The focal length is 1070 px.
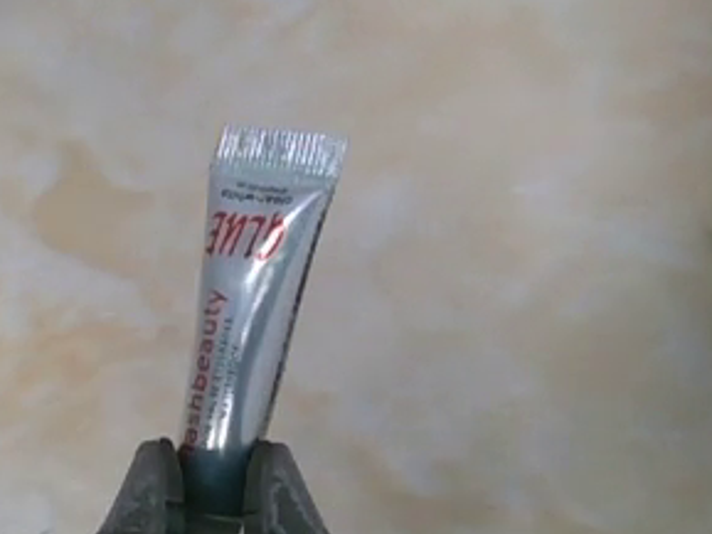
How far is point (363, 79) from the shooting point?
0.296 m

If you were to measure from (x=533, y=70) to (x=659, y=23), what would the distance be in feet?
0.126

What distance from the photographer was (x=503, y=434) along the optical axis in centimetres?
28.1

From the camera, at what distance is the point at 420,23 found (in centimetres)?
30.1

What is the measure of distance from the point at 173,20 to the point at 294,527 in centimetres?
21.2

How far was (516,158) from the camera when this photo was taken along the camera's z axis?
0.296m

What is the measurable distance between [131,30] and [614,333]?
0.154 meters

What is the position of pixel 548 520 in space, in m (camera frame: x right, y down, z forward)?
(0.049, 0.066, 0.278)

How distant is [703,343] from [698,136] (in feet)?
0.187

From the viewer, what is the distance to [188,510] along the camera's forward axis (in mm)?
124

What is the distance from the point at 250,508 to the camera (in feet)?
0.401

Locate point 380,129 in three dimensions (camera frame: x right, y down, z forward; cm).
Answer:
(0.6, -3.7, 29.3)

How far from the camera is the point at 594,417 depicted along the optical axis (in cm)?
28.5

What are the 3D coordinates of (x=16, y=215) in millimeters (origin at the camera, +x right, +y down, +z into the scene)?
(-91, -14, 278)

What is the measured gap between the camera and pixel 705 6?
311mm

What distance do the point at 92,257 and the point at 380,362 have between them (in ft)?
0.266

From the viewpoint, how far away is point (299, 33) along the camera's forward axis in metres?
0.296

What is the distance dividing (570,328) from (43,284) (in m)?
0.140
